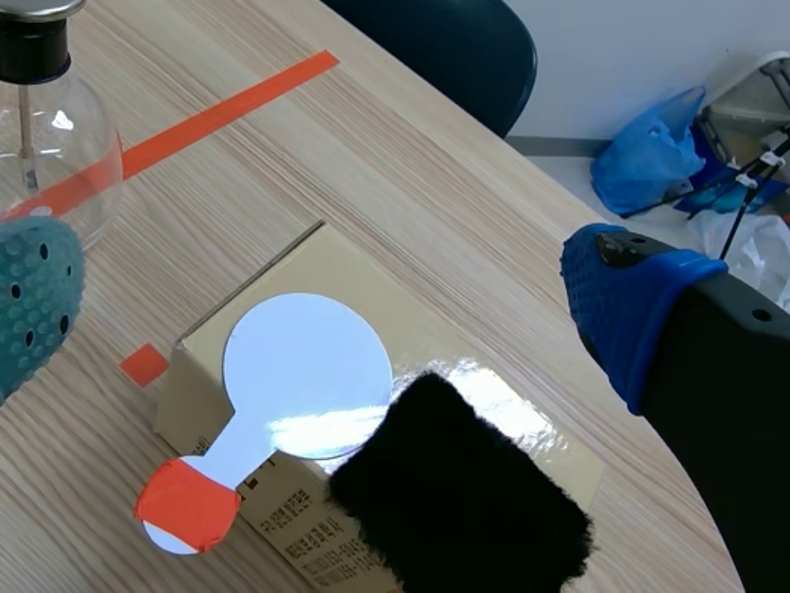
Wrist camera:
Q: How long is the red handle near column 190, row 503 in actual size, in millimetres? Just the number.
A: 31
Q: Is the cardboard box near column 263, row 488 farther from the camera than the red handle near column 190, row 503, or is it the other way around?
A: cardboard box
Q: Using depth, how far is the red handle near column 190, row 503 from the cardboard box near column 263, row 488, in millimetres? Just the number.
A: 61
